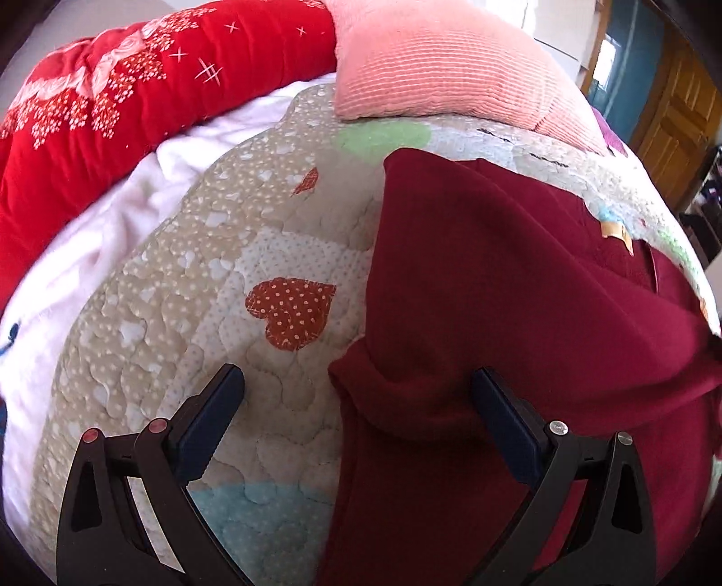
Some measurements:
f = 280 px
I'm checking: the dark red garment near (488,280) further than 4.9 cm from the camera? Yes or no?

Yes.

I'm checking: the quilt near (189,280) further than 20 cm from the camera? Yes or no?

No.

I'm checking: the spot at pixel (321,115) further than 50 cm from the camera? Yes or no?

No.

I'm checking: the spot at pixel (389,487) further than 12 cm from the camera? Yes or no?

No.

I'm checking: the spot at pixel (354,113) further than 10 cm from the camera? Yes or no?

Yes.

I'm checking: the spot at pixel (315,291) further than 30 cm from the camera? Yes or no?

No.

